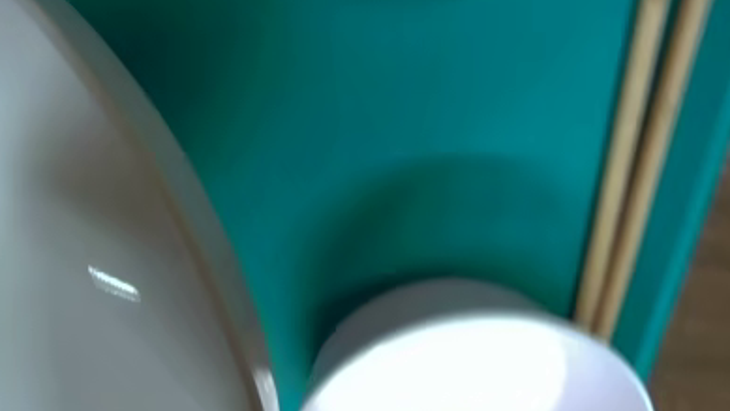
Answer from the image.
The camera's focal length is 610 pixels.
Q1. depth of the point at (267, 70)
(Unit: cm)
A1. ~19.5 centimetres

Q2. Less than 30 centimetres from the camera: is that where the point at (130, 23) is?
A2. yep

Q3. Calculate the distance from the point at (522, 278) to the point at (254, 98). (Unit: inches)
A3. ~4.7 inches

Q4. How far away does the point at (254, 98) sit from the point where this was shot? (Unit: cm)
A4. ~19.8 centimetres

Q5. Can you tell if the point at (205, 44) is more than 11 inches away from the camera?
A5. nope

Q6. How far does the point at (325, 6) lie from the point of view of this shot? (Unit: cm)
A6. ~19.1 centimetres

